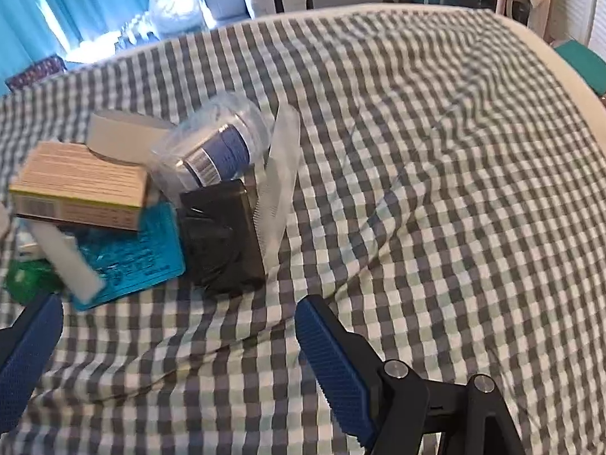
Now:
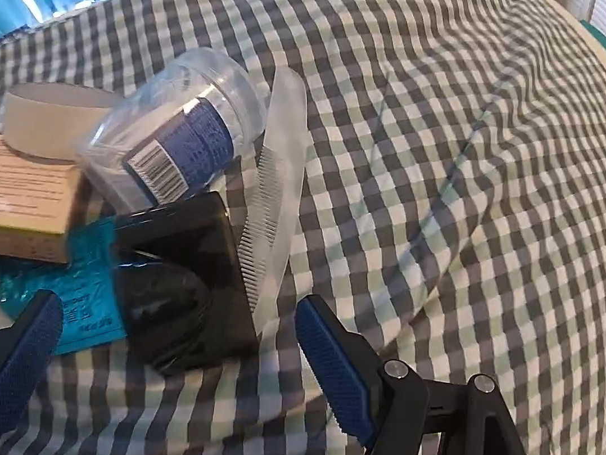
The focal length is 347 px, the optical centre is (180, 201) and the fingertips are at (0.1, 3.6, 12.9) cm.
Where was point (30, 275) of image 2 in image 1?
[105, 242]
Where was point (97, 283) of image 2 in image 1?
[157, 244]
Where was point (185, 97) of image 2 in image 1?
[218, 123]
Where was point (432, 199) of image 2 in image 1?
[385, 190]
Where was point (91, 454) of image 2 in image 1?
[149, 361]
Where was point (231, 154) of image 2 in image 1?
[248, 161]
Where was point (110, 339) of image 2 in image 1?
[167, 279]
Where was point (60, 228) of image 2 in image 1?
[138, 203]
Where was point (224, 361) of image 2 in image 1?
[243, 288]
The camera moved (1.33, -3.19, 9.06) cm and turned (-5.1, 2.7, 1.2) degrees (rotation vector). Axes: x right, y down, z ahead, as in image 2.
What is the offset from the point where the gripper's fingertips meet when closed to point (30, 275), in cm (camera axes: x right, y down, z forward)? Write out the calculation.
In image 1: (105, 242)
Lens distortion: too large to triangulate
Depth: about 18.0 cm
Right of the camera: about -8.5 cm
Down from the camera: about 4.2 cm
Offset = (right, down, depth) - fingertips = (-8.5, 4.2, 18.0) - (0.1, 3.6, 12.9) = (-8.6, 0.6, 5.1) cm
Between the fingers? no
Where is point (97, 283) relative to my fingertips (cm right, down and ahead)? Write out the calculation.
In image 1: (157, 244)
Lens distortion: small
With the camera's turn undone = (157, 244) rotated by (5.1, -2.7, -1.2) degrees = (141, 214)
Shift in y = 214 - 283 = -69 px
Pixels from centre = 214 - 201 = 13 px
Depth = (focal length * move down - pixels from centre * move ahead) / shift = (347 * (-3.19) - 13 * 9.06) / (-69) = (-1106.93 - 117.78) / (-69) = -1224.71 / (-69) = 17.7 cm
Right of the camera: about -4.4 cm
Down from the camera: about 4.4 cm
Offset = (right, down, depth) - fingertips = (-4.4, 4.4, 17.7) - (0.1, 3.6, 12.9) = (-4.5, 0.8, 4.8) cm
Between the fingers? no
